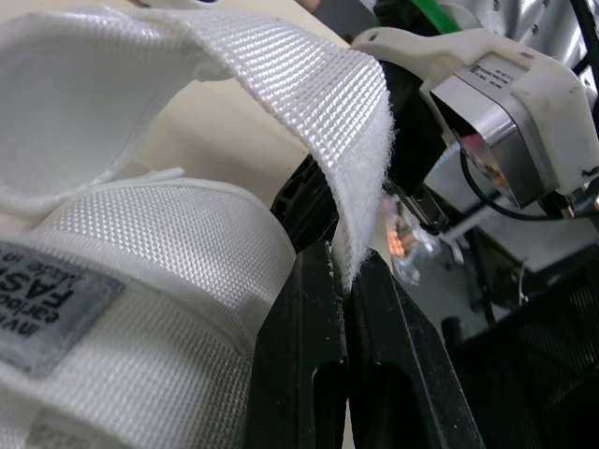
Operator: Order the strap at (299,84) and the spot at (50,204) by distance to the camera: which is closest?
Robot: strap at (299,84)
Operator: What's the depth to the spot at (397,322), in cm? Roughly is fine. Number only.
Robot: 6
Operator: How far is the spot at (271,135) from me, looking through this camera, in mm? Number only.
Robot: 275
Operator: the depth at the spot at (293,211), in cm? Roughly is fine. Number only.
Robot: 15
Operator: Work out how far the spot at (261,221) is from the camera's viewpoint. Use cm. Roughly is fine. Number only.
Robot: 11
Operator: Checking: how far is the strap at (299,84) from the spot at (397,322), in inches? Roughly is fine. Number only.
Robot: 2
